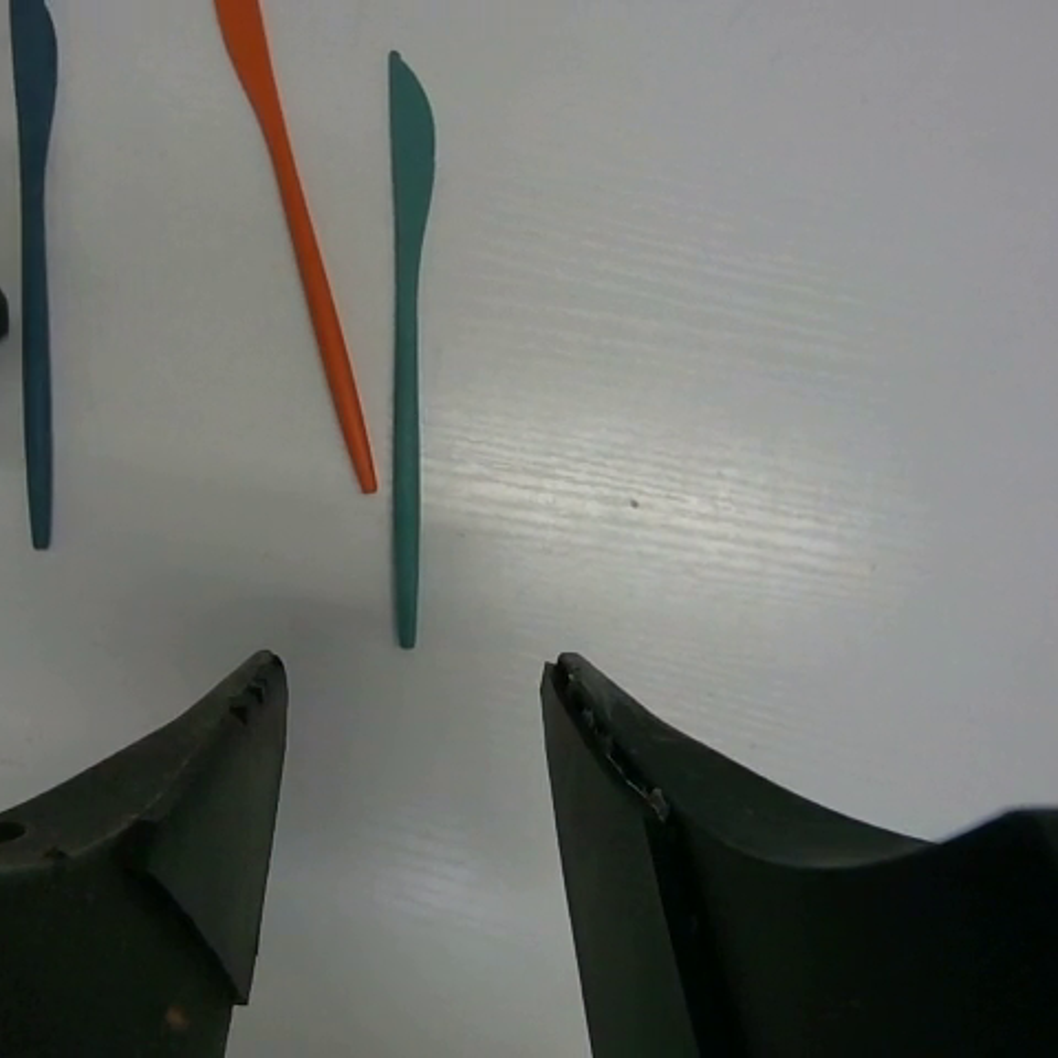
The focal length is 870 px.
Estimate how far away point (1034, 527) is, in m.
0.27
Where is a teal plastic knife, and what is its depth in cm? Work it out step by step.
Position in the image: (406, 331)
Opposite edges: (411, 69), (411, 646)
Size in pixels = 646 - 69 = 577 px
Real size ~ 18.3 cm
Depth = focal length * real size / size in pixels = 870 * 18.3 / 577 = 27.6 cm
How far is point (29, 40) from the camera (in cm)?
27.4
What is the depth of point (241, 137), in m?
0.27
